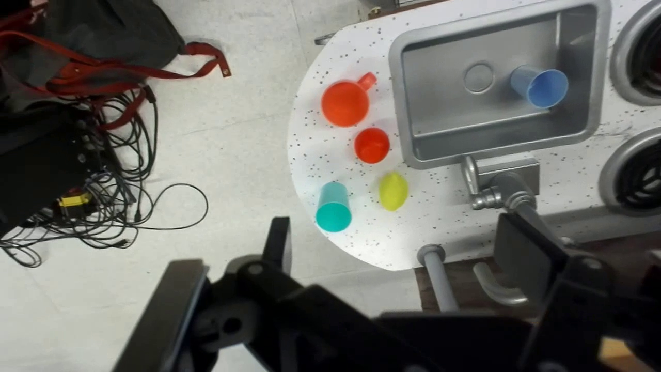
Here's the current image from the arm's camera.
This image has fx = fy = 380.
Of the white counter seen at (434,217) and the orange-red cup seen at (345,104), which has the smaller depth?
orange-red cup
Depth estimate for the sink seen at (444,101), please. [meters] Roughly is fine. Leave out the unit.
0.54
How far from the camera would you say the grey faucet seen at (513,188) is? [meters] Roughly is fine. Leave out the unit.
0.47
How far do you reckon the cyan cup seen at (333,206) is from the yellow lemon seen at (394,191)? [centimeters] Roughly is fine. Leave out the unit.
9
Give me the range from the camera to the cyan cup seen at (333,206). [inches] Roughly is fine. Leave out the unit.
19
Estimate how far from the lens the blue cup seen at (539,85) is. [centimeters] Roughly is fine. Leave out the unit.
47
